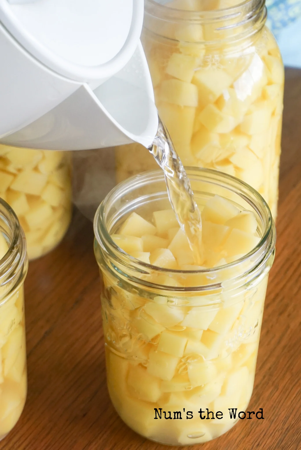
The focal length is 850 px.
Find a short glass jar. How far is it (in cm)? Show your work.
Location: (180, 318)
Opposite edges: (180, 444), (191, 167)
Size in pixels = √((191 - 180)² + (444 - 167)²) = 277 px
True size ≈ 13.1 cm
Distance = focal length · true size / size in pixels = 850 · 13.1 / 277 = 40.2 cm
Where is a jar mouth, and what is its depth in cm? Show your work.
Location: (211, 273)
Opposite edges: (95, 221), (275, 231)
Size in pixels = √((275 - 95)² + (231 - 221)²) = 180 px
True size ≈ 8.5 cm
Distance = focal length · true size / size in pixels = 850 · 8.5 / 180 = 40.1 cm
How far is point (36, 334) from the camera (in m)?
0.485
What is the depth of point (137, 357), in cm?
40.0
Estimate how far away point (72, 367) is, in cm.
46.5
